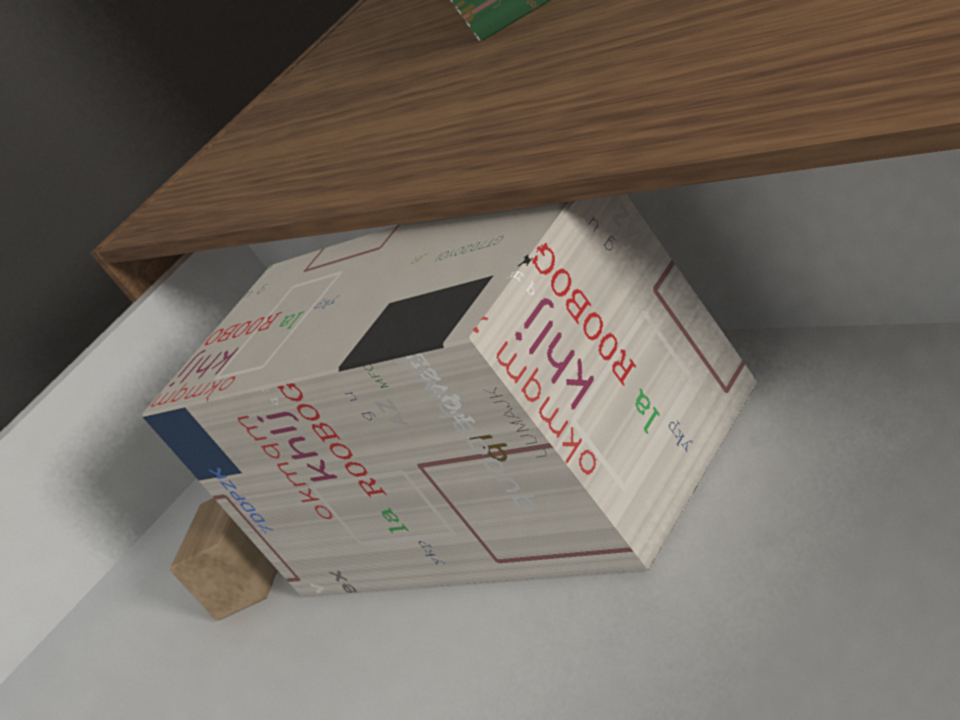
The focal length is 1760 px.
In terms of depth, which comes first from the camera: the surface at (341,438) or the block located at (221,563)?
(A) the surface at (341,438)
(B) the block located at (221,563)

(A) the surface at (341,438)

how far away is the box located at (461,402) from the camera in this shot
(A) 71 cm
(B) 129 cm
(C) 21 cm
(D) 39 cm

(D) 39 cm

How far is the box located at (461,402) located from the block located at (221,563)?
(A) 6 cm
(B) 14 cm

(B) 14 cm

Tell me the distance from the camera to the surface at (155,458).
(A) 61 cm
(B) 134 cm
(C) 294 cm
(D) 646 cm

(A) 61 cm

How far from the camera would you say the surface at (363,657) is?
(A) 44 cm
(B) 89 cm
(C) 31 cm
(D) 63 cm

(A) 44 cm

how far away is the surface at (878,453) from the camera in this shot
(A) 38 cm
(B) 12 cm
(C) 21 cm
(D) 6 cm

(A) 38 cm

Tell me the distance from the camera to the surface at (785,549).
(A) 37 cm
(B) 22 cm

(A) 37 cm

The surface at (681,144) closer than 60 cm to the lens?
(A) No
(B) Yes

(B) Yes

